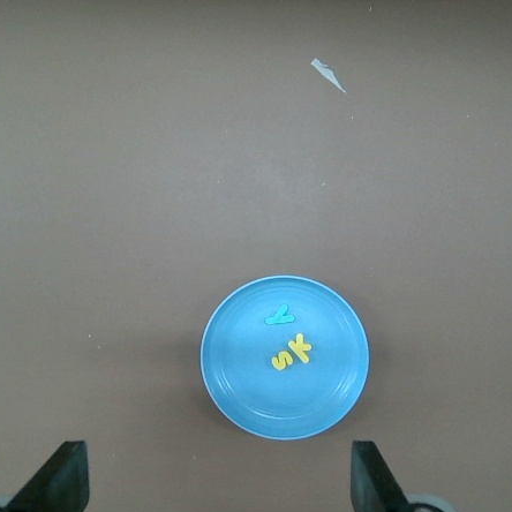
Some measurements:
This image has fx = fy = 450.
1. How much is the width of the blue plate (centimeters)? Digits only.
19.6
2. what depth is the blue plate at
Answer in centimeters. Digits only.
54.3
